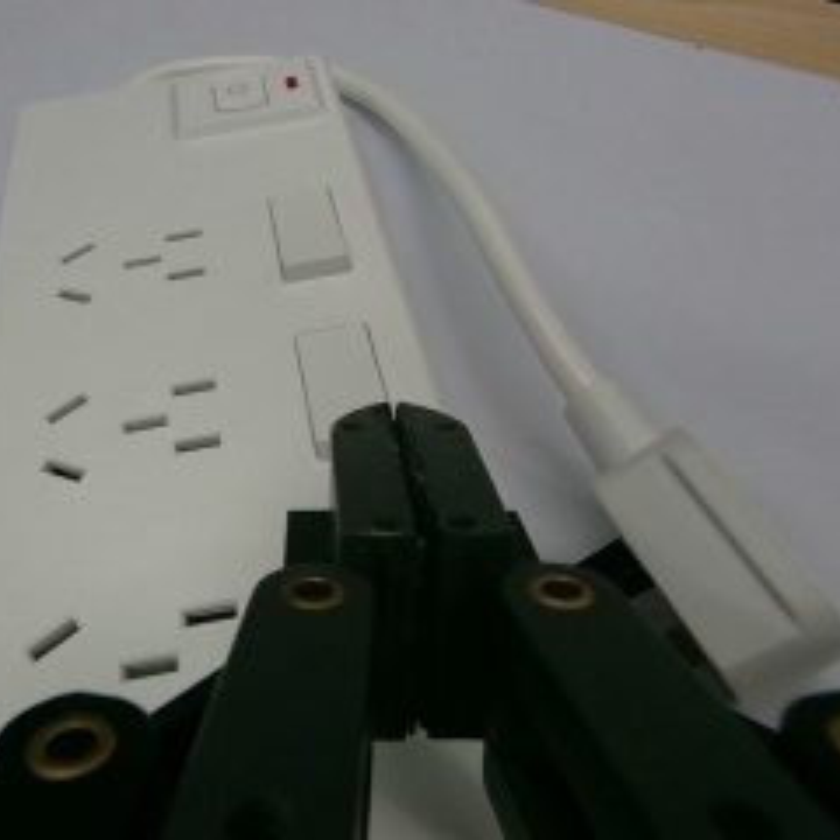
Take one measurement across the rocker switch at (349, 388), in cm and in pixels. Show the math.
Real size: about 1.3 cm
Opposite edges: (307, 397), (382, 382)
Apparent size = sqrt((382 - 307)^2 + (397 - 382)^2) = 76 px
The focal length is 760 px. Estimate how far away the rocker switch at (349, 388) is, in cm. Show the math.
Distance = focal length * real size / apparent size = 760 * 1.3 / 76 = 13.0 cm
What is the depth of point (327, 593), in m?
0.072
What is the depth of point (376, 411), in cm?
10.8
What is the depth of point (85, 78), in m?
0.263
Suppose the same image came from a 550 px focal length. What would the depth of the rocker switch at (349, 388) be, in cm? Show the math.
Distance = focal length * real size / apparent size = 550 * 1.3 / 76 = 9.4 cm
